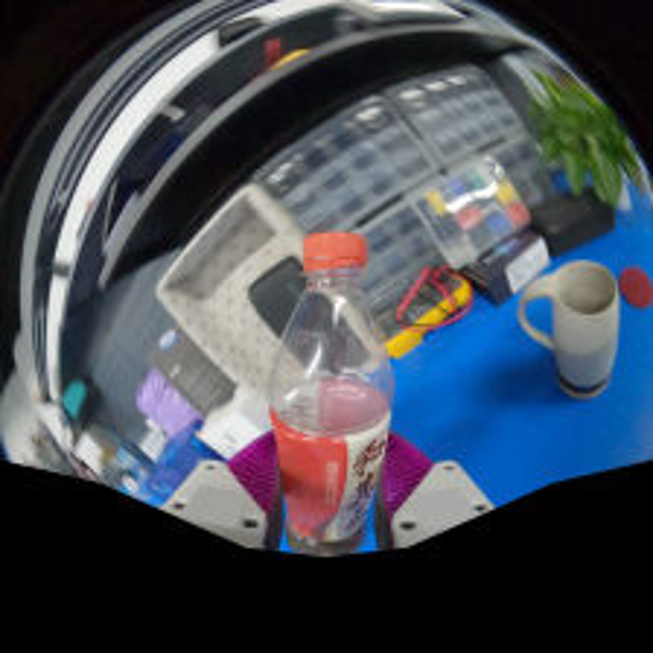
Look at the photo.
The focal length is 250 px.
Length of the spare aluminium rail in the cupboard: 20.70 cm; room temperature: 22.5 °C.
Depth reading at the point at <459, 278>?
14.6 in

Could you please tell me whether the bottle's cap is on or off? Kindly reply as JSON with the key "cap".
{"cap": "on"}

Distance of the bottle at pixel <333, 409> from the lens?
3.5 in

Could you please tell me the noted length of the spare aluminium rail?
20.70 cm

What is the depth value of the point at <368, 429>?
3.6 in

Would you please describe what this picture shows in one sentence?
A gripper with purple finger pads is at a plastic drink bottle over a blue work surface, with a mug, a leafy plant and storage drawers in the background.

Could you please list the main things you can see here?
Bottle, mug, plant, storage drawers, bin, red cable, gripper

